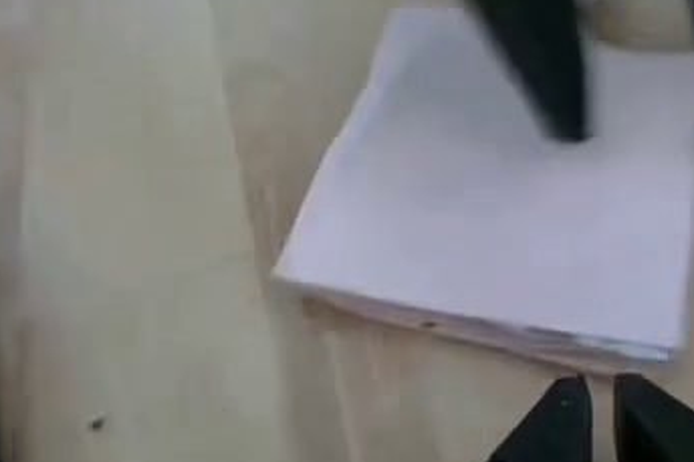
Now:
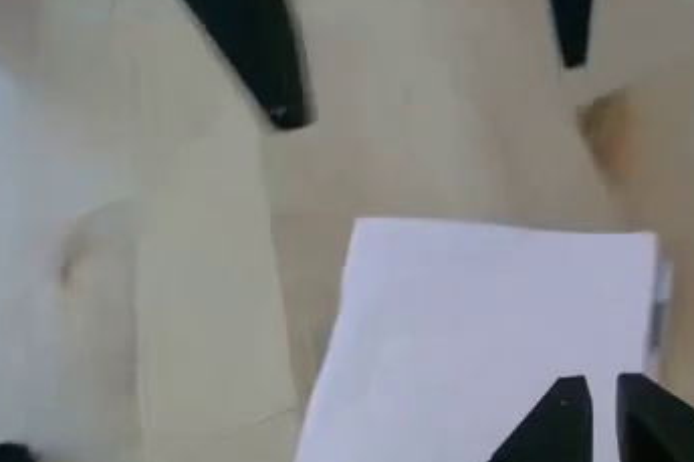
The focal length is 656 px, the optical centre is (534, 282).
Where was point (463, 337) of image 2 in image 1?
[468, 182]
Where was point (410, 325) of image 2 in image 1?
[404, 167]
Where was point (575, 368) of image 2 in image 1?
[599, 216]
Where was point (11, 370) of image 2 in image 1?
out of view
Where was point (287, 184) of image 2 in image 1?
[249, 23]
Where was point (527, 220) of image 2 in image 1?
hidden
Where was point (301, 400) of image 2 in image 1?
[262, 234]
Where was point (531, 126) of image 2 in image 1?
hidden
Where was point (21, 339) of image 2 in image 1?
out of view
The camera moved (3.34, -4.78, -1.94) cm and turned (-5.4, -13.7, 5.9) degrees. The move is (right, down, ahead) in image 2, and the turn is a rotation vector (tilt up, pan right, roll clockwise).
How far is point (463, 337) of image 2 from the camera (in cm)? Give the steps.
Same point in image 1: (468, 182)
Lens distortion: small
Corrected for the turn = (468, 182) rotated by (5.4, 13.7, -5.9) degrees = (612, 116)
Disparity in y = 116 - 337 = -221 px
Pixels from centre = 116 - 282 = -166 px
Depth = (focal length * move down - pixels from centre * move ahead) / disparity = (656 * (-4.78) - (-166) * (-1.94)) / (-221) = (-3135.68 - 322.04) / (-221) = -3457.72 / (-221) = 15.6 cm
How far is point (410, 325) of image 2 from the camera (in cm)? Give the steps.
Same point in image 1: (404, 167)
Lens distortion: small
Corrected for the turn = (404, 167) rotated by (5.4, 13.7, -5.9) degrees = (547, 111)
Disparity in y = 111 - 325 = -214 px
Pixels from centre = 111 - 282 = -171 px
Depth = (focal length * move down - pixels from centre * move ahead) / disparity = (656 * (-4.78) - (-171) * (-1.94)) / (-214) = (-3135.68 - 331.74) / (-214) = -3467.42 / (-214) = 16.2 cm
